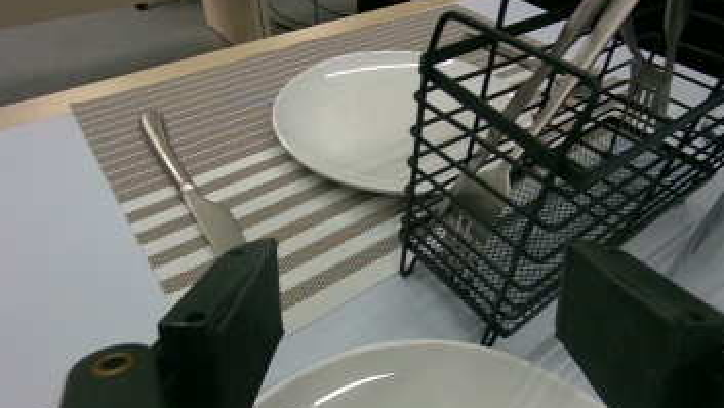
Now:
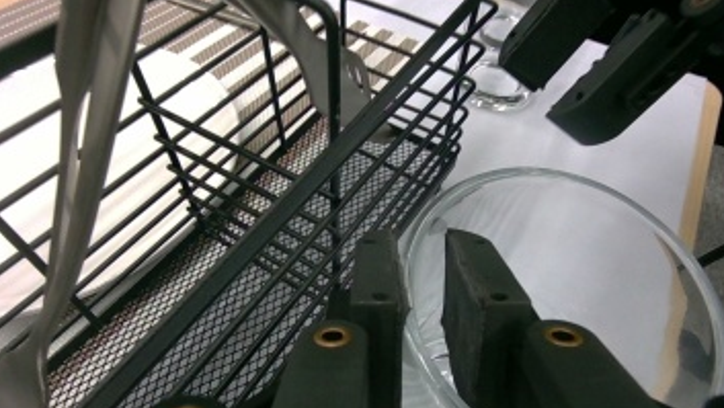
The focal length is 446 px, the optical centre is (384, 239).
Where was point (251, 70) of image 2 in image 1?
hidden
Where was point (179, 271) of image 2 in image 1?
hidden
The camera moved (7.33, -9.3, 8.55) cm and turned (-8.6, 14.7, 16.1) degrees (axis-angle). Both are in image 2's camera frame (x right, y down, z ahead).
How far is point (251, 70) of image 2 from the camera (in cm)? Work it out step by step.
Same point in image 1: hidden, so can't triangulate
Depth by eye ~ 31.2 cm
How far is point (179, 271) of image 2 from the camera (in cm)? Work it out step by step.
Same point in image 1: hidden, so can't triangulate
Depth by eye ~ 21.7 cm
